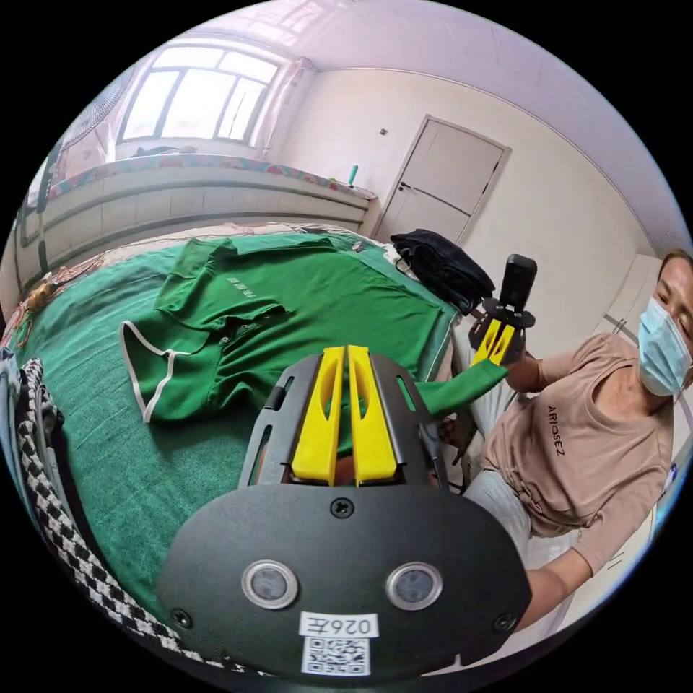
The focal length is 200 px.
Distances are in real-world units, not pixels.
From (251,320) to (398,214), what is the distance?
3109 mm

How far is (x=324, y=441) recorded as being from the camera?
0.233 feet

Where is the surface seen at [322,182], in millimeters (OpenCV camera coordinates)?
(-294, -1835, 1735)

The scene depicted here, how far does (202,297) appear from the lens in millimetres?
381

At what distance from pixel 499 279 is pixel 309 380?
125.92 inches

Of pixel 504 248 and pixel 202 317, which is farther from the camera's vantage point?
pixel 504 248

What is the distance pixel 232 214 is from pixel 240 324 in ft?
5.216

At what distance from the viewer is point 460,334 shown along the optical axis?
718 mm

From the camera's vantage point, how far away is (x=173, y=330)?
291mm

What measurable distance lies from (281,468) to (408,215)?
3.315 m

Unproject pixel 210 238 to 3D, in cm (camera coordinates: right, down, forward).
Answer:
(-55.1, -45.0, 61.9)

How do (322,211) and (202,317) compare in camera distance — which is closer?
(202,317)

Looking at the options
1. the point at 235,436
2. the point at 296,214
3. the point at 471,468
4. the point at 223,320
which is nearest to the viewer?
the point at 235,436

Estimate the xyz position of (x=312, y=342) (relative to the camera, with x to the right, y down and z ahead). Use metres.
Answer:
(-0.076, -0.020, 0.407)

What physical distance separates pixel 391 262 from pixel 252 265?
78.4cm

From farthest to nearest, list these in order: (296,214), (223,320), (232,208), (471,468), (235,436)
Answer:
(296,214), (232,208), (471,468), (223,320), (235,436)

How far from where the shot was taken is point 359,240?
4.025ft

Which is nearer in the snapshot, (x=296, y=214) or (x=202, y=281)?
(x=202, y=281)

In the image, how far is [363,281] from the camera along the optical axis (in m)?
0.745

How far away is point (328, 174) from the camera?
261.2 cm

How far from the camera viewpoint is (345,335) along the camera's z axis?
1.537ft

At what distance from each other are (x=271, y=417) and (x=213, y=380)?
247 mm

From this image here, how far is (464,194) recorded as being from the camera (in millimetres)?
1978
